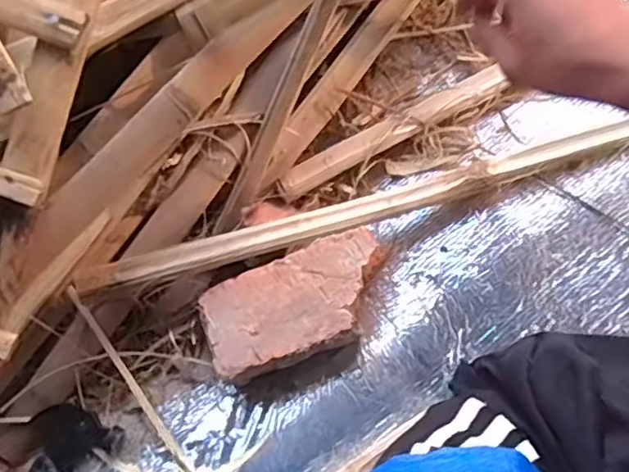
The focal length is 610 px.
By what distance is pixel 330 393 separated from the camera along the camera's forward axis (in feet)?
1.63

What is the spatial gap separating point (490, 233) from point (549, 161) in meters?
0.08

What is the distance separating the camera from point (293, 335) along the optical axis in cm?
48.0

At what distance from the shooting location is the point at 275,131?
51.9 centimetres

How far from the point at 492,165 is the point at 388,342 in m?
0.17

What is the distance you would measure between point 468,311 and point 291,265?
0.15 m

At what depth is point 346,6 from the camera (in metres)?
0.53

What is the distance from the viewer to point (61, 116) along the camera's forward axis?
429 millimetres

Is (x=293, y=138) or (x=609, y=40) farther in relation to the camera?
(x=293, y=138)

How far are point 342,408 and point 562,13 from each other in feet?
1.07

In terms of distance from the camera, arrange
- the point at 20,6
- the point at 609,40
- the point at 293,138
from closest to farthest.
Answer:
1. the point at 609,40
2. the point at 20,6
3. the point at 293,138

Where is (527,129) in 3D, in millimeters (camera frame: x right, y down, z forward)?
(194, -97, 557)

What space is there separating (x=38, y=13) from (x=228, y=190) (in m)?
0.20

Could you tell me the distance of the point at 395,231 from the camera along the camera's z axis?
0.54 m

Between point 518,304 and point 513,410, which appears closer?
point 513,410

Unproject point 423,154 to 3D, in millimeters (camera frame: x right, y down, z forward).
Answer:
(98, -73, 546)

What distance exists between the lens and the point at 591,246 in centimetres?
51.7

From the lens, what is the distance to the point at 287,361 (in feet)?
1.58

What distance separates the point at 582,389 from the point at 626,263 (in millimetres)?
248

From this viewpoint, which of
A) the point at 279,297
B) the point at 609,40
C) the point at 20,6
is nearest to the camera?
the point at 609,40

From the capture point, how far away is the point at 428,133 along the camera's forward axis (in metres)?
0.54

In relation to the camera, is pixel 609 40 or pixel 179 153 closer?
pixel 609 40

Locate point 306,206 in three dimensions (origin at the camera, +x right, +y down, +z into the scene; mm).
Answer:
(-7, -26, 548)
